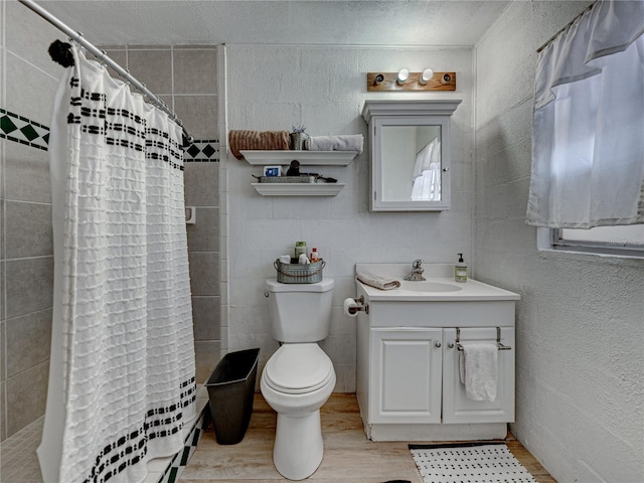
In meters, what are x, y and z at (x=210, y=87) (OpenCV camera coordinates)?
(-0.76, -1.05, 1.97)

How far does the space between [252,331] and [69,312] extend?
3.99ft

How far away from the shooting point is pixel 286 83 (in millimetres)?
1995

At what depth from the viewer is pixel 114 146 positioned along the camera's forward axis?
108cm

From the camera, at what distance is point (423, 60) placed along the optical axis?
2.01m

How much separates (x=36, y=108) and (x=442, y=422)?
2651 mm

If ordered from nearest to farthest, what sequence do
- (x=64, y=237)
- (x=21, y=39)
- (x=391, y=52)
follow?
(x=64, y=237) < (x=21, y=39) < (x=391, y=52)

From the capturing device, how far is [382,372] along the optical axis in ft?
4.99

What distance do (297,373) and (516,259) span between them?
1.34m

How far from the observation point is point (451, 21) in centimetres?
177

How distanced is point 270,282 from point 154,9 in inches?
68.2

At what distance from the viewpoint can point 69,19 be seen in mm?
1758

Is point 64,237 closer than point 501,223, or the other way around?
point 64,237

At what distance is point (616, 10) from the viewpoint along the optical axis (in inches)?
38.3

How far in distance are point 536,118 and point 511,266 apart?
783 mm

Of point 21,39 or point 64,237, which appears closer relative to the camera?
point 64,237

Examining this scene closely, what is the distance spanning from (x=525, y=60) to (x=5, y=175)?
8.67 ft

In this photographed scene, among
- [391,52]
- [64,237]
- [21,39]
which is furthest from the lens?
[391,52]

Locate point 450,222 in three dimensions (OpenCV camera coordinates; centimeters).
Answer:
(91, -13, 204)

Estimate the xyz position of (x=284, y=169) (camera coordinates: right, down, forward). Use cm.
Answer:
(-25, -48, 194)

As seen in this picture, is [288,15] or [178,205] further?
[288,15]

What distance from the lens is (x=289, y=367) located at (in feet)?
4.76

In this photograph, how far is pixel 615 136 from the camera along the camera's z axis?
3.22 ft
